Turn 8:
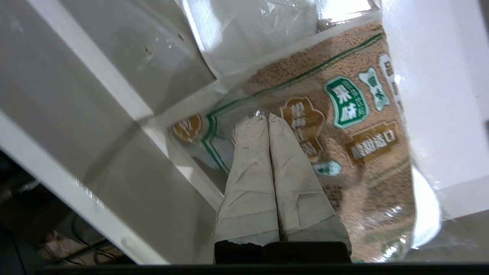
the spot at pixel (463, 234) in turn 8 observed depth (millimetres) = 321
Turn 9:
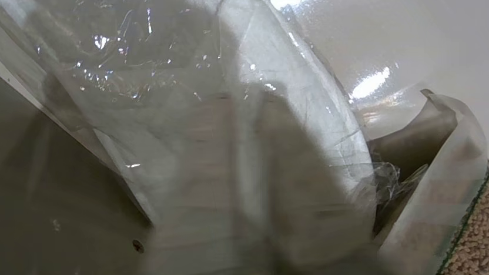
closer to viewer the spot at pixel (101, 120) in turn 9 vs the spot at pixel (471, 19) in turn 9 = spot at pixel (101, 120) in turn 9
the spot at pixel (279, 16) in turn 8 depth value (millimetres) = 211
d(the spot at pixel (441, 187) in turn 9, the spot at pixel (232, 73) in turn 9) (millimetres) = 107
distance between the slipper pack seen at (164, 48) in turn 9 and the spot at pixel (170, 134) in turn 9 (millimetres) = 35
